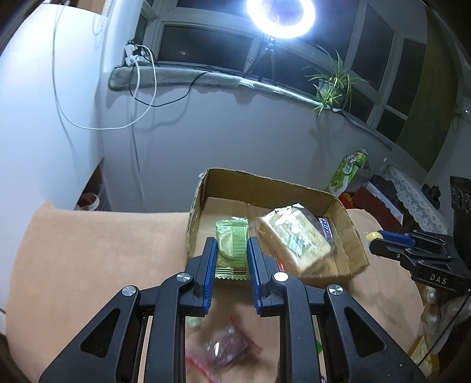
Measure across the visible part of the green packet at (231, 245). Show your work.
Physical span: about 4.1 cm
Edges: (231, 279), (232, 218)
Span in pixels = sqrt((232 - 231)^2 + (279 - 218)^2) = 61 px
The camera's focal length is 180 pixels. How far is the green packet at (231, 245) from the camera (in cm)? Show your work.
Depth = focal length * physical span / span in pixels = 180 * 4.1 / 61 = 12.1 cm
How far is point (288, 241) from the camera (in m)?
0.24
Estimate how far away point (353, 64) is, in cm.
108.3
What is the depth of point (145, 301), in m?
0.06
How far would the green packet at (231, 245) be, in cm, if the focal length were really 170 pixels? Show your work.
Depth = focal length * physical span / span in pixels = 170 * 4.1 / 61 = 11.4 cm
